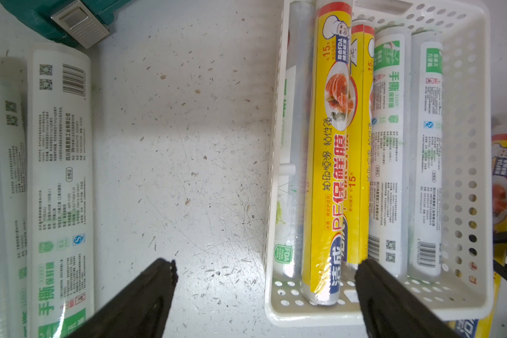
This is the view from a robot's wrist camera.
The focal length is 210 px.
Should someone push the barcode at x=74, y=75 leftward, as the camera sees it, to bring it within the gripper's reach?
No

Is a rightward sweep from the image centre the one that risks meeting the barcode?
No

